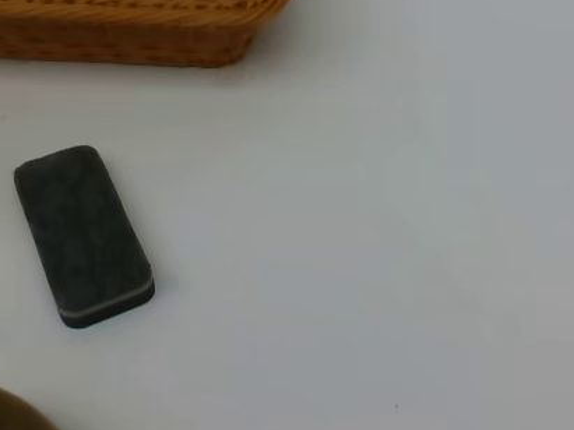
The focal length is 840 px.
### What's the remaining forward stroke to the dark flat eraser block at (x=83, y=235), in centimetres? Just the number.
30

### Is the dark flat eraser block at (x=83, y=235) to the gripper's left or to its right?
left

